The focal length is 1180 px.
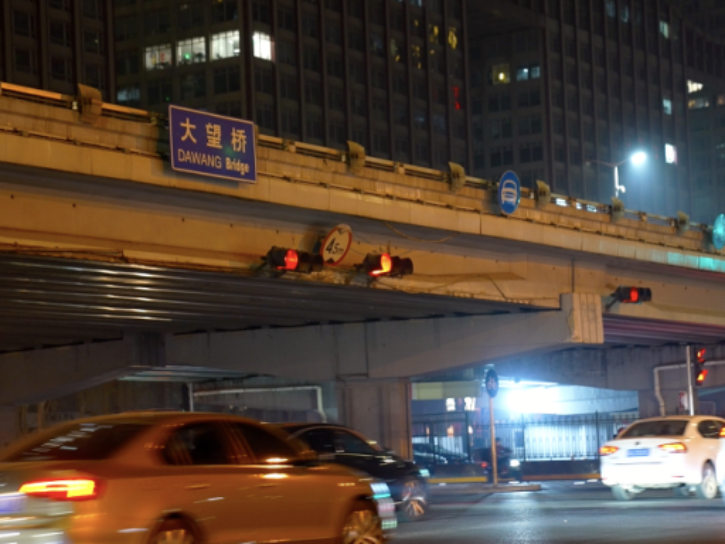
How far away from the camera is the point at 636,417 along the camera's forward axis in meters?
51.1

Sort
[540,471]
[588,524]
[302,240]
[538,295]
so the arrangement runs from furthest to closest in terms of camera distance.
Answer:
[540,471] > [538,295] > [302,240] > [588,524]

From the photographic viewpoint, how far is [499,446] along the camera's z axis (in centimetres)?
3399

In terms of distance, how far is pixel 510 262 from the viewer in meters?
28.7

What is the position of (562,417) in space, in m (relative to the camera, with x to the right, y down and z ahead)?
(10.97, 7.95, 64.16)

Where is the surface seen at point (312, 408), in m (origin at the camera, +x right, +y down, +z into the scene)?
(-2.17, 5.92, 50.93)

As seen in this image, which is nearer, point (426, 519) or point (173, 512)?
point (173, 512)

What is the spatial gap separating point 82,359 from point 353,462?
739 inches

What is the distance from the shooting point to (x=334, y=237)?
75.7 feet

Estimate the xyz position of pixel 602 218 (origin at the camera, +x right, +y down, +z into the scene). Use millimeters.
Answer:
(6442, -1426, 31421)

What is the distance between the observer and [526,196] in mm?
29313

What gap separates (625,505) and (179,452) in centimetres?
1187

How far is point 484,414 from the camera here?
77.3 m

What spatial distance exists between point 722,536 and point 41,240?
11.2 m

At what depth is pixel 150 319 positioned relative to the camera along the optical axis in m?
29.1

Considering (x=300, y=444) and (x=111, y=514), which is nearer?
(x=111, y=514)

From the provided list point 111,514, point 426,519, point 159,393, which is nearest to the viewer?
point 111,514

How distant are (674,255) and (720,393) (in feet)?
159

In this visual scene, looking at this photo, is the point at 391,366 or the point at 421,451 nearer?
the point at 391,366

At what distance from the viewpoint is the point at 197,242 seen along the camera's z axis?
832 inches

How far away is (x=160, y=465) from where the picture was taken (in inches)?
350

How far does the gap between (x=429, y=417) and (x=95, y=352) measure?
3760cm

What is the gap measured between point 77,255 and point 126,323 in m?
11.2
